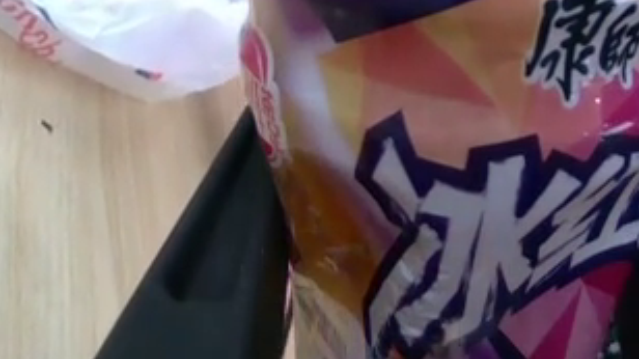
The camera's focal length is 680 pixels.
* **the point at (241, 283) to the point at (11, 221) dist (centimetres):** 14.7
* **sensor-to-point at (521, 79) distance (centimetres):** 6.8
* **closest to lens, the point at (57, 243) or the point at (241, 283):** point at (241, 283)
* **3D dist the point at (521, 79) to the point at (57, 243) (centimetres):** 19.4
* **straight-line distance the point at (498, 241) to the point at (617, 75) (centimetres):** 2.3
